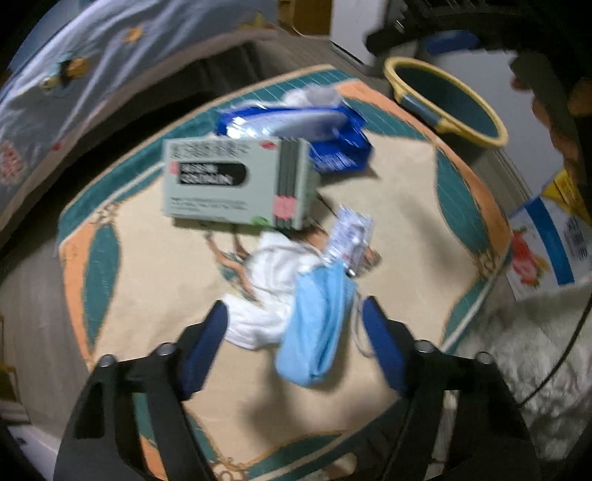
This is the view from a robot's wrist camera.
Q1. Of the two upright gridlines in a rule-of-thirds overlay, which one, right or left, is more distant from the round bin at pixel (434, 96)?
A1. Left

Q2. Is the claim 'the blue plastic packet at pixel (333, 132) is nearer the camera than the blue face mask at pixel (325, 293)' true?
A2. No

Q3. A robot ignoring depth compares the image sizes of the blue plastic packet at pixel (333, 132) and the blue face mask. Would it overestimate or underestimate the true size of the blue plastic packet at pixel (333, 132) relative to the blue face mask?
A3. Underestimate

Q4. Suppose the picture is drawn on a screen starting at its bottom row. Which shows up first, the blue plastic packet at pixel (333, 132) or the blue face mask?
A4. The blue face mask

